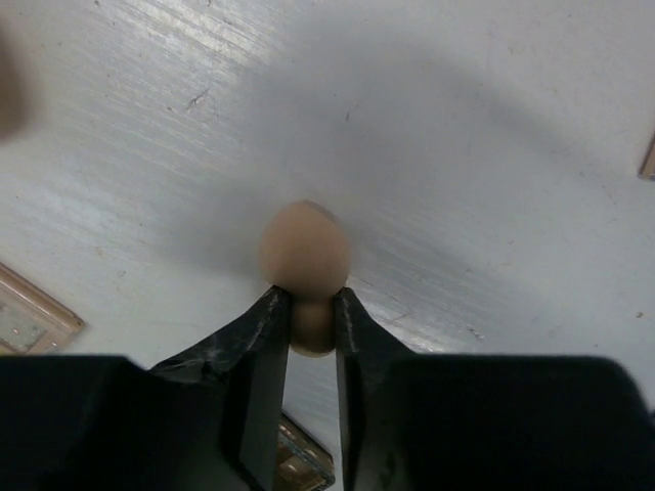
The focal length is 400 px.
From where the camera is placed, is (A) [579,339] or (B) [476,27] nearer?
(B) [476,27]

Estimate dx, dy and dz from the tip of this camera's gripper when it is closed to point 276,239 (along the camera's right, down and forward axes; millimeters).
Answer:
(-13, -20, -1)

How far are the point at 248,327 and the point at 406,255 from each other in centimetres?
8.1

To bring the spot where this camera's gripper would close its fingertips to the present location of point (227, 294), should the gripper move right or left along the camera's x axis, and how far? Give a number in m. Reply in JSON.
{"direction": "left", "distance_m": 0.033}

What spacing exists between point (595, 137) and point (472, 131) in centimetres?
4.8

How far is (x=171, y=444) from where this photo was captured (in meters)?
0.05

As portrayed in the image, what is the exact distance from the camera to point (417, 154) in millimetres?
145

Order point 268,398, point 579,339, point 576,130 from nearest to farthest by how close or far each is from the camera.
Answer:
point 268,398
point 576,130
point 579,339

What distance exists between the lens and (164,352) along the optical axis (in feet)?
0.54

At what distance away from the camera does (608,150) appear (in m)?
0.15

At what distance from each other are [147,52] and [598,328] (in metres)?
0.21

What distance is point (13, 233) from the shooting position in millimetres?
143

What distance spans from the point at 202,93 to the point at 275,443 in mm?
112

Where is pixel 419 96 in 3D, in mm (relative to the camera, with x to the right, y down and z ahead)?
(31, -53, 138)

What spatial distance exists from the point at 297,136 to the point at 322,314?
6.3 centimetres

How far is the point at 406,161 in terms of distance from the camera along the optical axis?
14.6 centimetres

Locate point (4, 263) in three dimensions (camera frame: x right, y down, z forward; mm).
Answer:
(-119, 5, 146)

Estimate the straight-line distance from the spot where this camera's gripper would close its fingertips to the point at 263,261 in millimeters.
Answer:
22

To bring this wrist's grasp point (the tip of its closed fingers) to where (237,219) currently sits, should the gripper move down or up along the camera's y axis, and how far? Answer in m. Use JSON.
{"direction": "up", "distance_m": 0.028}

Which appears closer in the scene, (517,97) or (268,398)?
(268,398)

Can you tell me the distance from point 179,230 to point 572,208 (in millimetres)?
152

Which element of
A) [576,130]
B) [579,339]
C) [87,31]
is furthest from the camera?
[579,339]

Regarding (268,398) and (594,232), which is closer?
(268,398)

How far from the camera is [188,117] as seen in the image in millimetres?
134

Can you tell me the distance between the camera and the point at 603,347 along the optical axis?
18.6 centimetres

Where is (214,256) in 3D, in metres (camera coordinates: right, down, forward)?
(-0.043, 0.003, 0.152)

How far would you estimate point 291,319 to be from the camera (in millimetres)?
144
